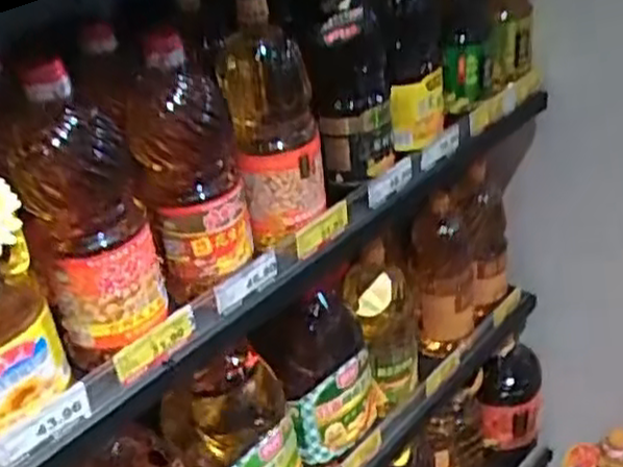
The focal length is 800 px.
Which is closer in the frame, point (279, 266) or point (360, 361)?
point (279, 266)

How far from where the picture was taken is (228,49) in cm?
86.2

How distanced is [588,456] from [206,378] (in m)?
0.786

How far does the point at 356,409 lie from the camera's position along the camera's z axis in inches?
44.08

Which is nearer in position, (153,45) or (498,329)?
(153,45)

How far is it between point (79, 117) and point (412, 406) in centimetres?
78.5

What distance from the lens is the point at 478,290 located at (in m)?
1.354

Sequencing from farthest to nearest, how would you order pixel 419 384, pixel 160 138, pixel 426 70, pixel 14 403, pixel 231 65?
1. pixel 419 384
2. pixel 426 70
3. pixel 231 65
4. pixel 160 138
5. pixel 14 403

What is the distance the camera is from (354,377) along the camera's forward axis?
1106 millimetres

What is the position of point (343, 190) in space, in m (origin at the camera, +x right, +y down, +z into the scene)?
(0.039, -0.053, 0.977)

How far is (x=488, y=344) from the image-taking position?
4.685 ft

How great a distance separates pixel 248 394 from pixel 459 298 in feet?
1.497

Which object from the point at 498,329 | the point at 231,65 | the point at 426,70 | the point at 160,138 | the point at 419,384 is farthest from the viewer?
the point at 498,329

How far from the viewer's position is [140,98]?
75.6 centimetres

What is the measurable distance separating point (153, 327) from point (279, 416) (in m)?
0.336

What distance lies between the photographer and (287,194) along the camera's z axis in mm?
895

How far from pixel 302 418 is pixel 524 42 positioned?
681 mm

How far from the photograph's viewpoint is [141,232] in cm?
73.2

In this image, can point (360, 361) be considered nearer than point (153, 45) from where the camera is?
No

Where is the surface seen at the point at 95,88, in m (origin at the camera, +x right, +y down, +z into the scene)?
(-0.217, -0.146, 0.800)

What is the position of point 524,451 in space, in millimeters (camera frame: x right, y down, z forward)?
(423, 434, 1573)

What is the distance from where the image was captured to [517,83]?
1.252 m

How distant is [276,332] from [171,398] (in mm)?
180
